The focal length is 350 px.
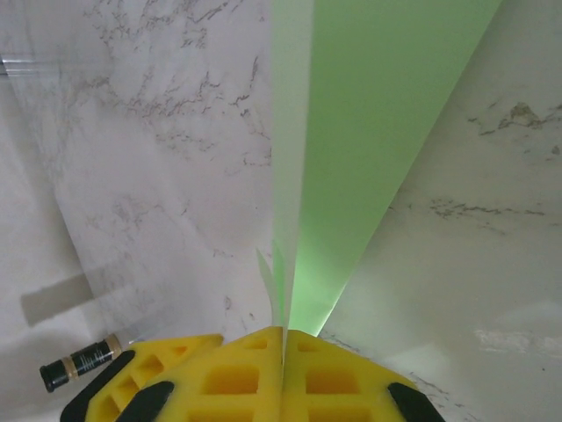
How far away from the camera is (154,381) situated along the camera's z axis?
65mm

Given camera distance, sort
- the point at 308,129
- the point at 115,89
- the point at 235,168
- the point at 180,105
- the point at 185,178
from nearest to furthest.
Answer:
the point at 308,129 < the point at 235,168 < the point at 180,105 < the point at 185,178 < the point at 115,89

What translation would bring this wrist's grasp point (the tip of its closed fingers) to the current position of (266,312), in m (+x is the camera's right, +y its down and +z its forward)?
(-0.009, 0.023, 0.115)

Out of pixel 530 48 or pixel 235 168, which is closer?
pixel 530 48

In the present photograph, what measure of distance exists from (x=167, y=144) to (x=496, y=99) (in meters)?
0.20

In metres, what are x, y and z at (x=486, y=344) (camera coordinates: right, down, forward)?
(0.069, 0.044, 0.115)

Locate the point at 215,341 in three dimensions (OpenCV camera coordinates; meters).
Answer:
(-0.030, 0.058, 0.156)

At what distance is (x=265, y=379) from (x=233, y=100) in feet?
0.46

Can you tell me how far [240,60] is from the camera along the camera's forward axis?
15.9 centimetres

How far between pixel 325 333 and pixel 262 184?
0.08m

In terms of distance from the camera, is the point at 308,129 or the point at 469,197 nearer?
the point at 469,197

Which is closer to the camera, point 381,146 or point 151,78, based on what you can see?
point 381,146

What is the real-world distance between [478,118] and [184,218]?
0.652ft

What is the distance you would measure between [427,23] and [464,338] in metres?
0.10

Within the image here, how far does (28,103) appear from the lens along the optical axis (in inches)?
20.14

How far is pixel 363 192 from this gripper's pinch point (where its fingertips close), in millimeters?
60

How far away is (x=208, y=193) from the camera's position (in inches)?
8.47

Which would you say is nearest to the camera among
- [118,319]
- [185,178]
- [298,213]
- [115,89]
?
[298,213]

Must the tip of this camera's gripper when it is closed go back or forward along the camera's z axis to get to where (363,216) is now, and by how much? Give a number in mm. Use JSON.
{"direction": "forward", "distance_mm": 33}

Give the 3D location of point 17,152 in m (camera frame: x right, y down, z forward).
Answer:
(-0.476, -0.111, 0.617)

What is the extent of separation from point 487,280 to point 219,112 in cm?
14.3

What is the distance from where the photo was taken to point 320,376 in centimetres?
7.1

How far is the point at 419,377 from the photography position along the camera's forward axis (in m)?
0.14

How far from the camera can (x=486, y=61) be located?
91 mm

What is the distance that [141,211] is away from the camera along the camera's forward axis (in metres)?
0.31

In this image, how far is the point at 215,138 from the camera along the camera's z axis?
0.630ft

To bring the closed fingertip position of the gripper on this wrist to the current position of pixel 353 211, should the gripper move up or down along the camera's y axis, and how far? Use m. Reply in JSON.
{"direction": "up", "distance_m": 0.037}
